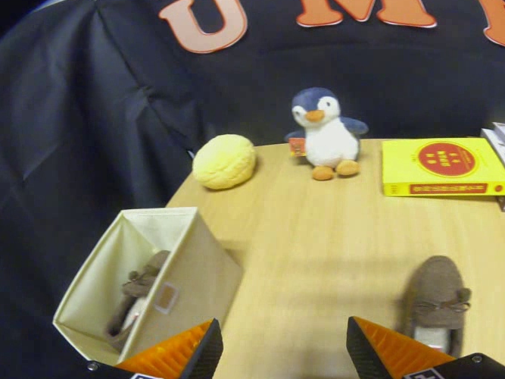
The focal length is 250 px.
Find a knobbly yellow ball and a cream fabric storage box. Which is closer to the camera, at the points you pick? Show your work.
Knobbly yellow ball: pixel (224, 161), depth ≈ 54.2 cm
Cream fabric storage box: pixel (193, 274), depth ≈ 29.8 cm
Comparison: 29.8 < 54.2
Closer to the camera: cream fabric storage box
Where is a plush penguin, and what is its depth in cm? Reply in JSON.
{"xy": [326, 133], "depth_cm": 48.4}
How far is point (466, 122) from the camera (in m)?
0.508
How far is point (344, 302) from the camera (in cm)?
33.8
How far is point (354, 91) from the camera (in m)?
0.583
